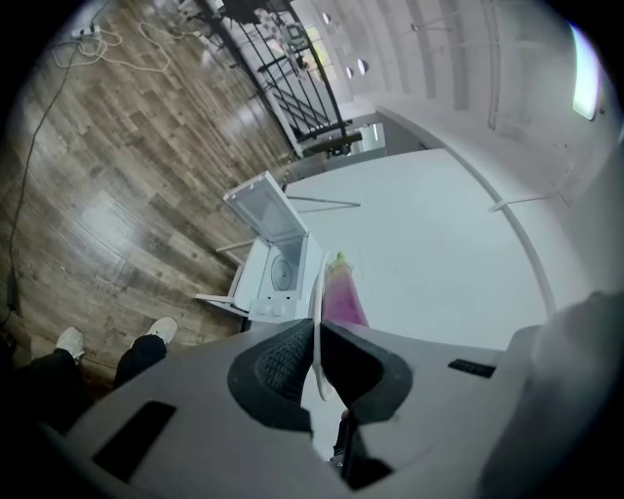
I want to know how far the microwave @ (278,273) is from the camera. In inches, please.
I'd estimate 38.1 inches.
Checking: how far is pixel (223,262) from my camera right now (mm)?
1153 millimetres.
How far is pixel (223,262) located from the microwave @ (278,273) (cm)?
I get 57.0 centimetres.
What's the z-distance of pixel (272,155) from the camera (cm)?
Estimated at 207.6 centimetres.
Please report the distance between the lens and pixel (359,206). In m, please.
About 1.385 metres.
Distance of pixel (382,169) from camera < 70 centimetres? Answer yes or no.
no
